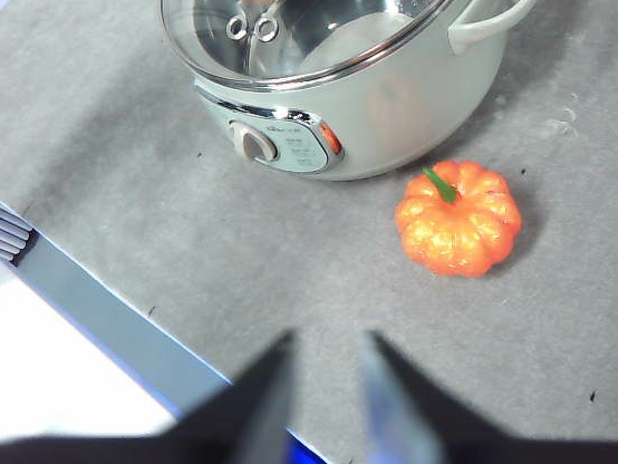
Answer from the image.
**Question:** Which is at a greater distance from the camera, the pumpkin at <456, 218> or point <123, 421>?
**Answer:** point <123, 421>

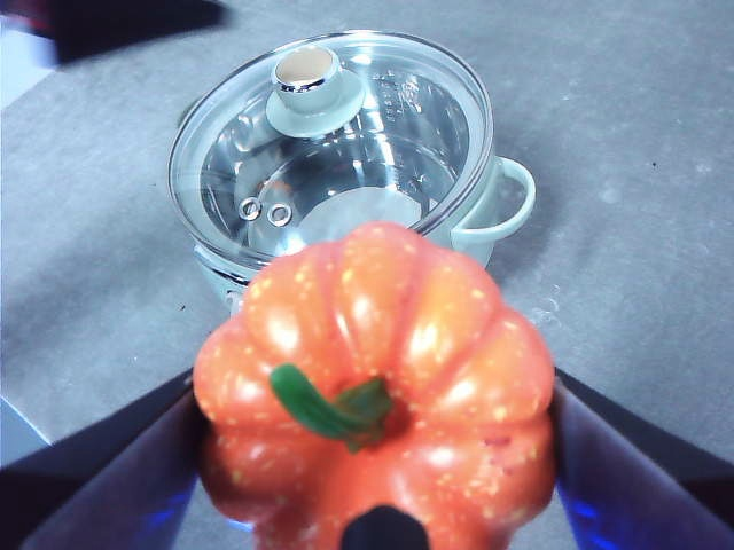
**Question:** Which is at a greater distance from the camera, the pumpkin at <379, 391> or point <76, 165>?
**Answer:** point <76, 165>

